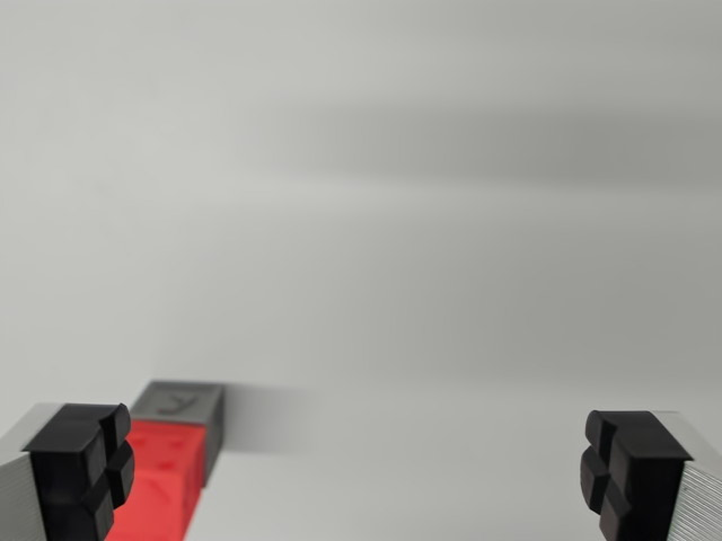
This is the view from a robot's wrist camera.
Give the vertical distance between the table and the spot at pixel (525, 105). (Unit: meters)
0.000 m
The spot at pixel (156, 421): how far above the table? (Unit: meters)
0.054 m
